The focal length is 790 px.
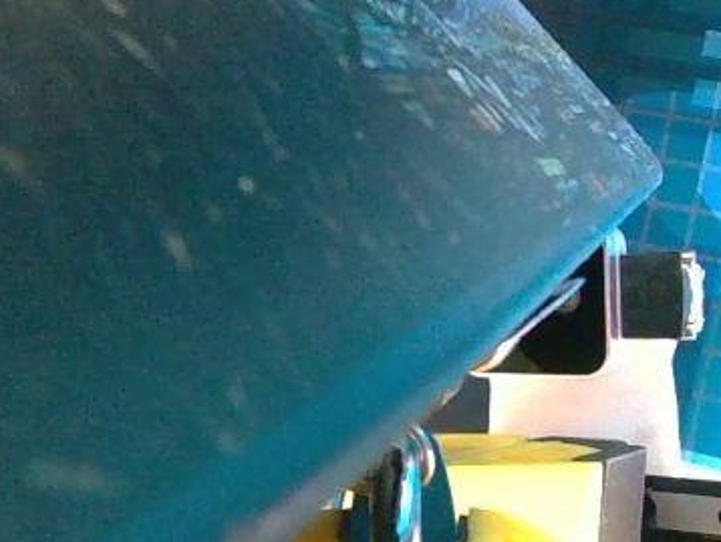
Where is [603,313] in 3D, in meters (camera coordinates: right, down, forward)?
(0.062, 0.011, 0.199)

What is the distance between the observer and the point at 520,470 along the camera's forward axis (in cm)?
12.8

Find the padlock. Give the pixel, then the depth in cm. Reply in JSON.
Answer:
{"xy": [401, 514], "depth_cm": 8.2}

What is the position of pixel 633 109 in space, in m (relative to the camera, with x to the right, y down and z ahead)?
(0.235, -0.138, 0.662)

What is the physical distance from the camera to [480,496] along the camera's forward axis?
12.5cm

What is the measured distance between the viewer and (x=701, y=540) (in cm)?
17.7

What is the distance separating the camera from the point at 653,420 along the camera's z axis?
0.667ft

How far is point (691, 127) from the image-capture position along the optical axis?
648mm

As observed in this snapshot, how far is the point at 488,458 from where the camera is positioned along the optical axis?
13.7cm

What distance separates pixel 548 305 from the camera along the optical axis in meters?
0.203

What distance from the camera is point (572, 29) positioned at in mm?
681

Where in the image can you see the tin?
[117,196]
